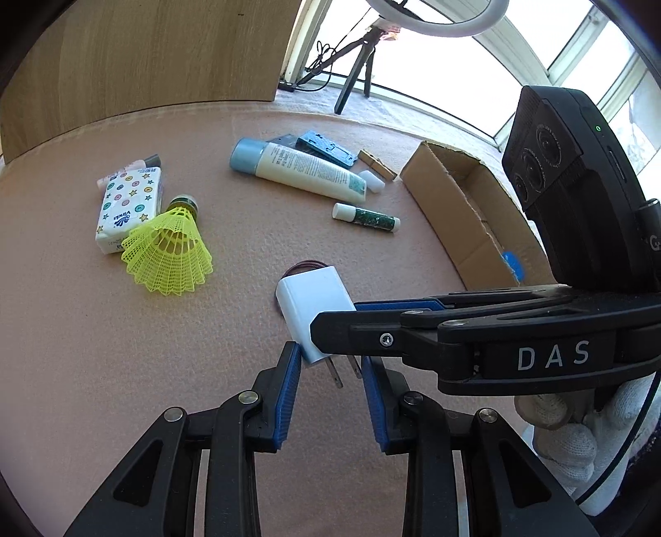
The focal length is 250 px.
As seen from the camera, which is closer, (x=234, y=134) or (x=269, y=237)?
(x=269, y=237)

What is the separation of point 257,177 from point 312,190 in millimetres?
58

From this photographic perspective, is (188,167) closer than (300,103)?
Yes

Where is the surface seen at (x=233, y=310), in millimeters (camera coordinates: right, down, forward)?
(-70, 20, 169)

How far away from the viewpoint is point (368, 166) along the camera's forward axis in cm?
31.2

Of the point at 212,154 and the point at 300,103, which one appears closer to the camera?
the point at 212,154

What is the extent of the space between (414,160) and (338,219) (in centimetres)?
14.4

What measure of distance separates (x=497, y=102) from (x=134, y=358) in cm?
113.5

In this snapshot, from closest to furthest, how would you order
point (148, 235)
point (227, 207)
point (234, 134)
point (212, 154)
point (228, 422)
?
point (228, 422), point (148, 235), point (227, 207), point (212, 154), point (234, 134)

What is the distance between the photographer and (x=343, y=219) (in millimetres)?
240

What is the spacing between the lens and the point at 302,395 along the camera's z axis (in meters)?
0.158

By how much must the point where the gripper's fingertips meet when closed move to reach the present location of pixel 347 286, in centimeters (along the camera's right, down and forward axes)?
(1.3, -3.1, 8.1)

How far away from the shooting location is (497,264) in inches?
8.56

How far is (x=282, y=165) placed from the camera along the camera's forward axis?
220 millimetres

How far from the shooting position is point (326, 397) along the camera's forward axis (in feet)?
0.534

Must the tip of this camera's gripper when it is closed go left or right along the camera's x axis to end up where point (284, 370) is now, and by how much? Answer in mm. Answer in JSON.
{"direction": "left", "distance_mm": 18}

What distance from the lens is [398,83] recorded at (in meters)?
0.509

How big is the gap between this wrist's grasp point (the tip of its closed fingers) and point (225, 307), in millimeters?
85

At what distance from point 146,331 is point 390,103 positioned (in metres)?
0.678

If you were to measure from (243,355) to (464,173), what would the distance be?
417 mm

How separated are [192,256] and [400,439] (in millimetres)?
156

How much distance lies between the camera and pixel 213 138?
244mm

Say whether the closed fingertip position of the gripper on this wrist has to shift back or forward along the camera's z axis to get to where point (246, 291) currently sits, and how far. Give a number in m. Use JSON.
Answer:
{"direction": "forward", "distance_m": 0.048}

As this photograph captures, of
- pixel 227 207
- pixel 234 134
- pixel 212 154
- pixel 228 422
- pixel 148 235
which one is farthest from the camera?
pixel 234 134

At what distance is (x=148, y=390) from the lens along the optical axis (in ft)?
0.399

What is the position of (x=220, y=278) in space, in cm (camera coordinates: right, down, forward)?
(-8.3, -0.3, 17.6)

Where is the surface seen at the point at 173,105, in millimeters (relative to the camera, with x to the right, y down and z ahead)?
(-241, -267, 258)
